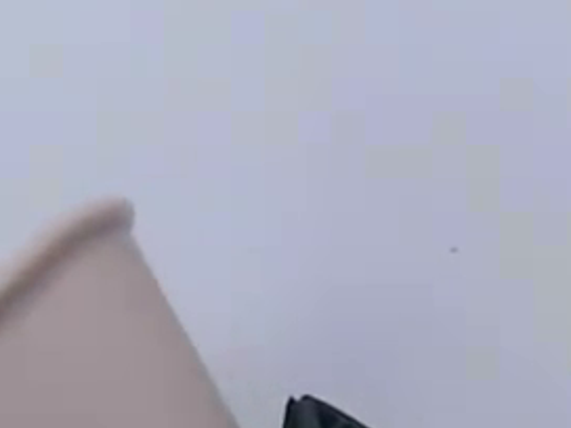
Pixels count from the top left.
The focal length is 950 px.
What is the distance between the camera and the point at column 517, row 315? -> Roughly 20.8 in
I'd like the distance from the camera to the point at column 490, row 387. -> Roughly 21.3 in
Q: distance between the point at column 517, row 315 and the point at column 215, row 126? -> Roughly 7.8 in
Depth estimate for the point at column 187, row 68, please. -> Roughly 19.7 in
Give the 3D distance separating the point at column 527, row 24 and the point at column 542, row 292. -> Roughly 5.7 in
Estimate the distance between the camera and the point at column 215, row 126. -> Roughly 20.1 in
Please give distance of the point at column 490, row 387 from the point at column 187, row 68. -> Roughly 9.7 in
